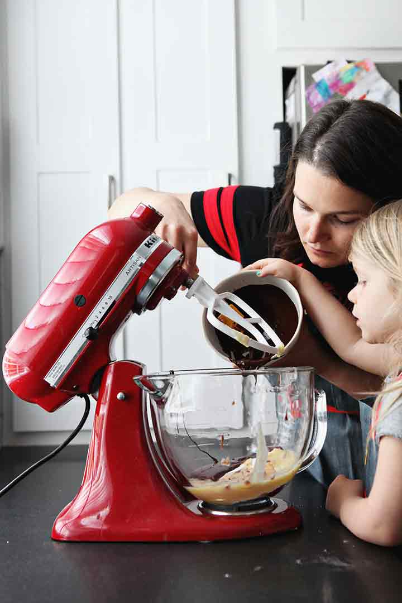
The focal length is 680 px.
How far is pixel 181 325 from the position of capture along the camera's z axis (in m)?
2.61

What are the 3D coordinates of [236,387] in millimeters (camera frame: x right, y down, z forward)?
(36, 87, 686)

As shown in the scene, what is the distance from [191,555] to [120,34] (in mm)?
2330

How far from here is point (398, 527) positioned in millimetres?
678

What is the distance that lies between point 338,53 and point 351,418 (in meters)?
1.89

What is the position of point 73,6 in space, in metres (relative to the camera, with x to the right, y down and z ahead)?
(-0.48, -1.12, 2.58)

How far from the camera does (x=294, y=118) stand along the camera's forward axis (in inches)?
100

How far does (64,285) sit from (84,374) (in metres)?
0.11

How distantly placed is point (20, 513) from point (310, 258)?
606 mm

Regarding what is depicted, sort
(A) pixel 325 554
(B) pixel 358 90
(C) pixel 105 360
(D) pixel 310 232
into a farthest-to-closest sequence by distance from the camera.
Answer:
(B) pixel 358 90
(D) pixel 310 232
(C) pixel 105 360
(A) pixel 325 554

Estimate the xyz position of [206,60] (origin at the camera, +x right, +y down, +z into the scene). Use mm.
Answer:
(20, -929, 2605)

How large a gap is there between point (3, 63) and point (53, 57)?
0.64ft

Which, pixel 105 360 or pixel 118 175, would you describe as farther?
pixel 118 175

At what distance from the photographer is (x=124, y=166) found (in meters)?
2.60

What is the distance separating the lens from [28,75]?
2602mm

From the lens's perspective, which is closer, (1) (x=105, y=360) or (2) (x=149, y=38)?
(1) (x=105, y=360)

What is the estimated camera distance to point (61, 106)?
260 centimetres

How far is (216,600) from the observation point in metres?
0.55

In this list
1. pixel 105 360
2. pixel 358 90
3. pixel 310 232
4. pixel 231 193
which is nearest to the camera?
pixel 105 360

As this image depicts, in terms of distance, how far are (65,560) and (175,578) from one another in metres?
0.12

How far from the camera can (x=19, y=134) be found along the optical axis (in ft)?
8.54

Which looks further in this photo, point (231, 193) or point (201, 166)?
point (201, 166)

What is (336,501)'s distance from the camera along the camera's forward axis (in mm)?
774
